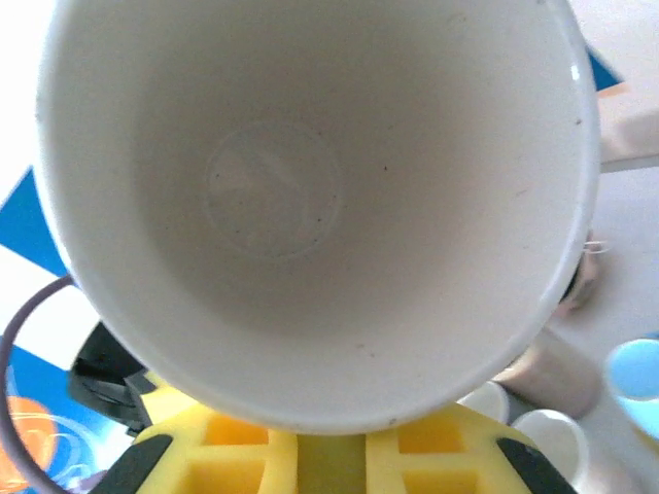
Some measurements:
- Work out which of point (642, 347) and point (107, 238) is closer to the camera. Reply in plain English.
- Measured from the camera, the closer of point (642, 347) and point (107, 238) is point (107, 238).
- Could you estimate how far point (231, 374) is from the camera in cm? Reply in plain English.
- Point (231, 374) appears at a camera distance of 5.9 cm.
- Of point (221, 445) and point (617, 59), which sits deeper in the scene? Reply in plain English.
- Between point (221, 445) and point (617, 59), the object deeper in the scene is point (617, 59).
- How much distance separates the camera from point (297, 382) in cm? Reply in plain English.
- Relative to the camera, point (297, 382) sits at a depth of 6.3 cm.
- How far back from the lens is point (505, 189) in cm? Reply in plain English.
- Point (505, 189) is at a depth of 7.5 cm.
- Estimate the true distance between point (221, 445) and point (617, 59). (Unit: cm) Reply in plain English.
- The distance from point (221, 445) to point (617, 59) is 64.1 cm.
